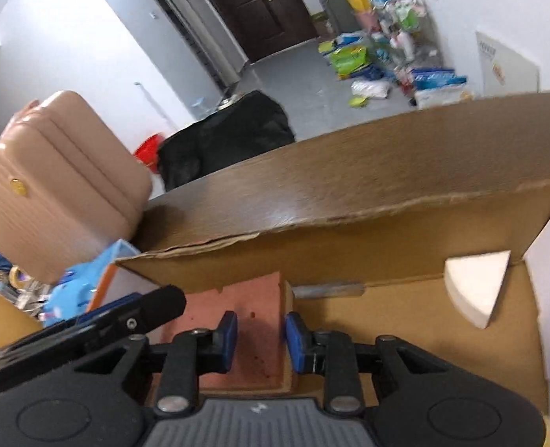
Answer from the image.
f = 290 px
Between the spot at 390,73 and the spot at 473,415, the lens is nearest to the spot at 473,415.
Between the spot at 430,76 and the spot at 512,235, the lens is nearest to the spot at 512,235.
Between the spot at 395,105 and the white wedge sponge at 475,292, the lens is nearest to the white wedge sponge at 475,292.
Between the spot at 40,350 and the spot at 124,56, the lens is nearest to the spot at 40,350.
